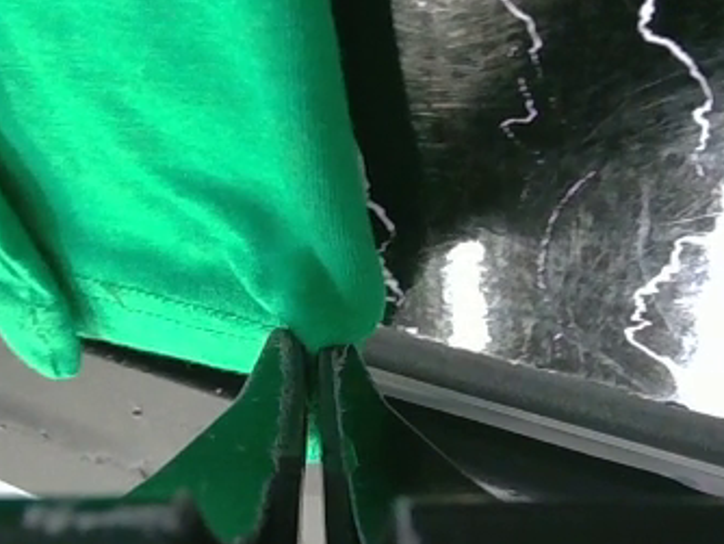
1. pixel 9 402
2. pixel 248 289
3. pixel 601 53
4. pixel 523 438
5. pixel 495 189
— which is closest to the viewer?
pixel 601 53

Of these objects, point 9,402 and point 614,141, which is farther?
point 9,402

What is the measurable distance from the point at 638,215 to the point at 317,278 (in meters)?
0.050

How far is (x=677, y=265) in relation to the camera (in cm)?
12.2

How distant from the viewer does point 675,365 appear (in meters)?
0.137

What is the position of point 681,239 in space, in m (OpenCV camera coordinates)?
(0.044, -0.005, 0.119)

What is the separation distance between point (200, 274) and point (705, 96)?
0.092 meters

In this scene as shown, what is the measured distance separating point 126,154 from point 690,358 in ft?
0.323

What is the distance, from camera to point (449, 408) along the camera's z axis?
0.578ft

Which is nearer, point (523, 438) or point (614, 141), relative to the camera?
point (614, 141)

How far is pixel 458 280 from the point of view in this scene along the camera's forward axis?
0.144 meters

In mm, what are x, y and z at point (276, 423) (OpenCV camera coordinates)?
(-10, 18, 100)

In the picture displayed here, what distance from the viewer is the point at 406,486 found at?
0.084 meters

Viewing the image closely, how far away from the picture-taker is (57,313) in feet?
0.585

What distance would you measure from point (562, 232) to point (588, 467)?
6.3 cm

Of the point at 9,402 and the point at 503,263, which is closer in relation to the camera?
the point at 503,263

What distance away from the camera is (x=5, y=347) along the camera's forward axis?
247mm

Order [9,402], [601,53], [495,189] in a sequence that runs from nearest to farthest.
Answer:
[601,53] → [495,189] → [9,402]

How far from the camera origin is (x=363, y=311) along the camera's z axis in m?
0.142

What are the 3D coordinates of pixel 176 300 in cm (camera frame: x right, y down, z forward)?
(-3.6, 0.5, 16.3)

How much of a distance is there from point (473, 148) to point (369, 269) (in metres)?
0.028

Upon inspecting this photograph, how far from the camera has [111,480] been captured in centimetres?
28.4

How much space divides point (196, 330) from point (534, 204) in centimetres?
7.3
